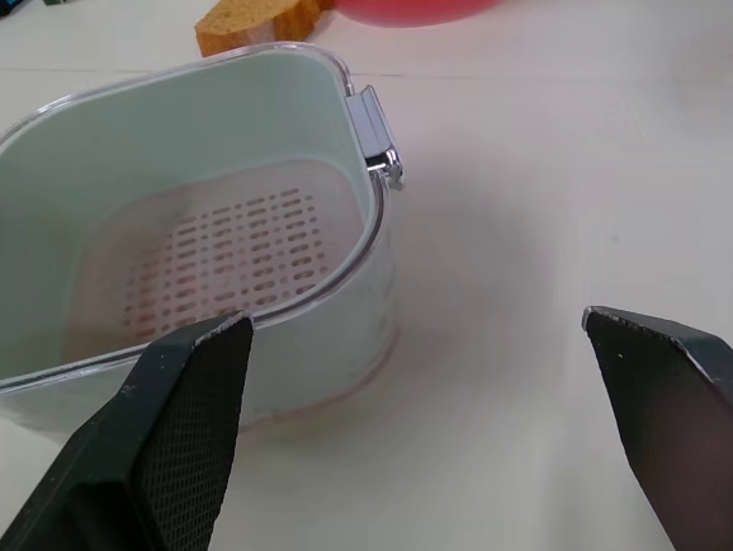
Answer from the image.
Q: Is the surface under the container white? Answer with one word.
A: Yes
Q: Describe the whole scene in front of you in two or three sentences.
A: A pale green container with a clear rim, a shiny clip and a slotted, pinkish bottom stands on a white surface. Behind it are something that looks like a brown piece of bread and part of a red object. Two dark gripper fingers reach in from the lower left and the right.
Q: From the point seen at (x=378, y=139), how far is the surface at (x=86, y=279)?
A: In the real scene, the point seen at (x=378, y=139) and the surface at (x=86, y=279) are separated by 161 millimeters, point to point.
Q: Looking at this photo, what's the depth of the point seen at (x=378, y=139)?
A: The depth of the point seen at (x=378, y=139) is 161 millimeters.
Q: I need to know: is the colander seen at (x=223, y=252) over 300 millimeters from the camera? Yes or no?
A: No
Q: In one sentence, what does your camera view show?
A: A pale green container with a perforated bottom sits on a white surface, with two dark gripper fingers in front of it.
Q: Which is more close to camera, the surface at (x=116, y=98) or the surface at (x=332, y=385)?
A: The surface at (x=116, y=98) and the surface at (x=332, y=385) differ in depth, and the closer of them is the surface at (x=332, y=385).
